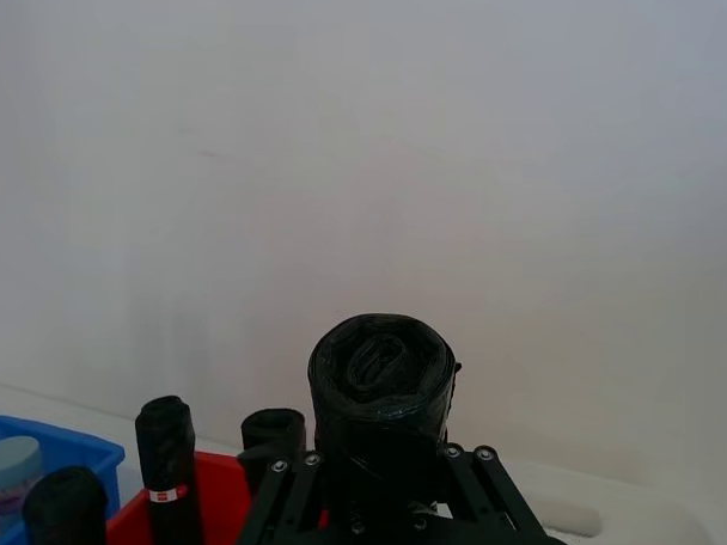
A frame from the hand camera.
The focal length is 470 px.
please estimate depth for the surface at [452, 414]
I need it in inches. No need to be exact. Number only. 18
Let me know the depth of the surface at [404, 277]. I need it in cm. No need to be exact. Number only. 44
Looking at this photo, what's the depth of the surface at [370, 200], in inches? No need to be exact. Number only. 17
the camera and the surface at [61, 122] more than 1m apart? no
